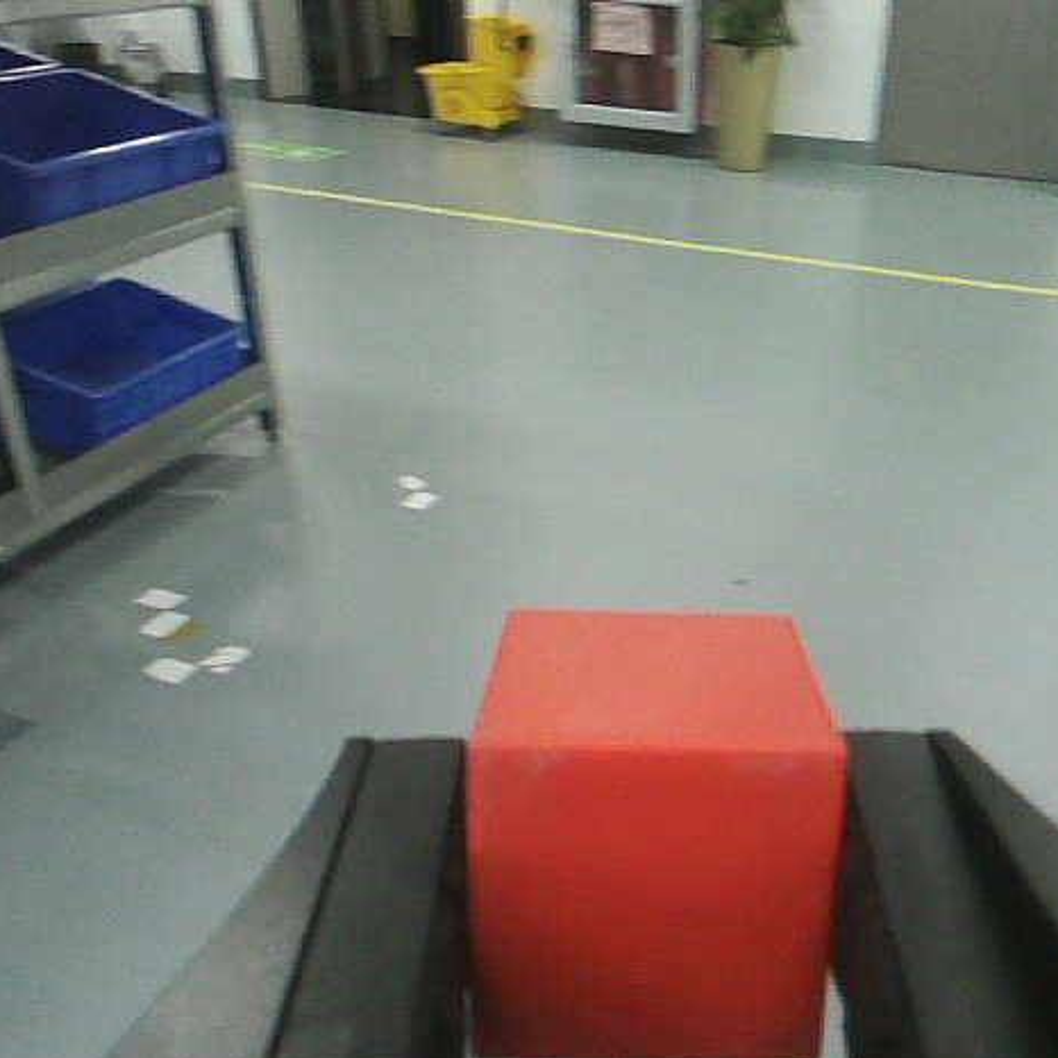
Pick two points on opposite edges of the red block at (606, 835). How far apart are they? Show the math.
Actual span ≈ 3.4 cm
Opposite edges: (467, 834), (837, 838)
Span in the image = sqrt((837 - 467)^2 + (838 - 834)^2) = 370 px
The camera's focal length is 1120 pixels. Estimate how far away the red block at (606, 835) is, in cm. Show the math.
Depth = focal length * actual span / span in the image = 1120 * 3.4 / 370 = 10.3 cm
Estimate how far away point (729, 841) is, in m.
0.10
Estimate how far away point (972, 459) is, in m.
2.34
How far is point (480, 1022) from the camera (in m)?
0.11
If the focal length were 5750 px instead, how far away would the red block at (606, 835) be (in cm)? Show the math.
Depth = focal length * actual span / span in the image = 5750 * 3.4 / 370 = 52.8 cm
